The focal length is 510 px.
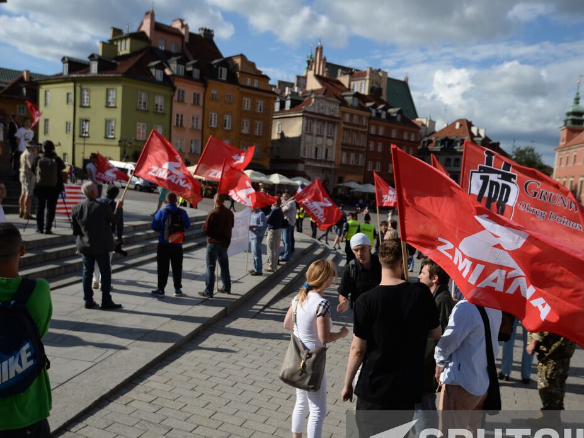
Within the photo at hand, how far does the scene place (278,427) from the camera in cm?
533

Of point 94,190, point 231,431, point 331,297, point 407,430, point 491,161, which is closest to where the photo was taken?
point 407,430

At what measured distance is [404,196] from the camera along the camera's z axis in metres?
4.44

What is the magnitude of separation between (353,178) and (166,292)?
6481 centimetres

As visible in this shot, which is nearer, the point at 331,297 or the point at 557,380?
the point at 557,380

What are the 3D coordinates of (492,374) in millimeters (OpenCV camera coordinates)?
(1661, 1286, 4126)

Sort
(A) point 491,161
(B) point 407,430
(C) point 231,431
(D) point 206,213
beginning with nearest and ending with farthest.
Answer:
(B) point 407,430
(C) point 231,431
(A) point 491,161
(D) point 206,213

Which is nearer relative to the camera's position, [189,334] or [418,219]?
[418,219]

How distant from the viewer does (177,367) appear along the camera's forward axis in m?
6.82

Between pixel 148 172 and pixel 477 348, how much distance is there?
7.49 m

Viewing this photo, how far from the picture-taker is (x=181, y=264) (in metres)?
10.2

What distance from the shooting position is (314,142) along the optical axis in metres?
68.5

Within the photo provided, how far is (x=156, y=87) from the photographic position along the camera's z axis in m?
52.8

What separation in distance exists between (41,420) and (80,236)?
607 cm

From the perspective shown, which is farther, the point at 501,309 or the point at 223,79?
the point at 223,79

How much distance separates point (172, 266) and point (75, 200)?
4.27 meters

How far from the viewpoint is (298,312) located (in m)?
4.59

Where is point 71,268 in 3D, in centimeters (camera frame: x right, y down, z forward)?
(-463, 104, 1100)

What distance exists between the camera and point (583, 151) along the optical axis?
7452 cm

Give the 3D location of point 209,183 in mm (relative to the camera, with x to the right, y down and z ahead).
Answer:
(-6847, -2904, 43467)

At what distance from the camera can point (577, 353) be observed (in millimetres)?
9949

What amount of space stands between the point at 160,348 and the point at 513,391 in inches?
199

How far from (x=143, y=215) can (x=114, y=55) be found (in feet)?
149
